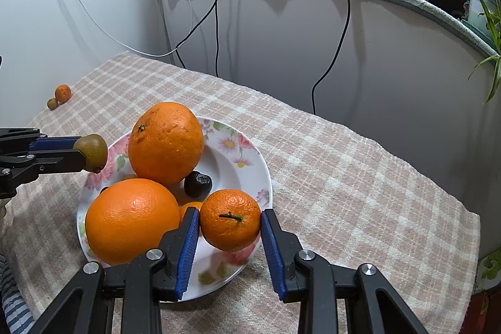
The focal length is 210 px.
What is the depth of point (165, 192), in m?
0.149
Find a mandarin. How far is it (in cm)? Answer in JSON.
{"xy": [230, 221], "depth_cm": 11.0}
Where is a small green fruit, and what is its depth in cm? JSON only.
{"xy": [52, 103], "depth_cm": 33.7}
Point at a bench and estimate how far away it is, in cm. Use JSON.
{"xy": [347, 184], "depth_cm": 19.7}
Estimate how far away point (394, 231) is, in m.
0.158
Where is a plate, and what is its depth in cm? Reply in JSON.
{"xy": [260, 167], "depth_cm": 17.9}
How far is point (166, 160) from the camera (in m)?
0.156
